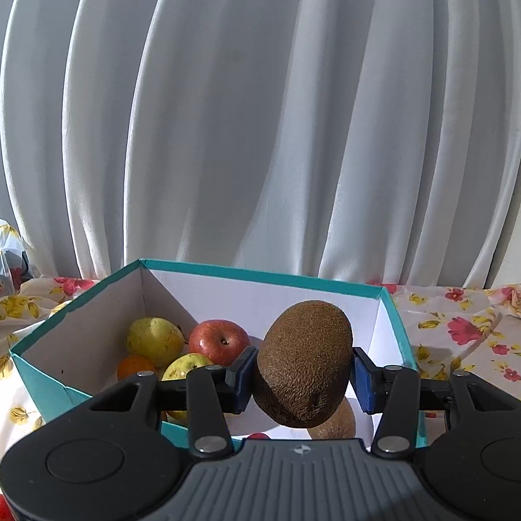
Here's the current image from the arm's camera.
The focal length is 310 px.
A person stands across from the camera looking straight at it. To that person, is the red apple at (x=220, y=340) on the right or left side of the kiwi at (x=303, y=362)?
Right

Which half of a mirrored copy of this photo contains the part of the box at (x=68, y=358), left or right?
Right

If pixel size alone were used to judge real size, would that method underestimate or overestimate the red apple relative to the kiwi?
Underestimate

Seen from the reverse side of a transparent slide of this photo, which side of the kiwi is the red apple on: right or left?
Right

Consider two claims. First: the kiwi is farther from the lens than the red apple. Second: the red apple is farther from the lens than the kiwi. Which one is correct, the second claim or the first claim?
The second claim

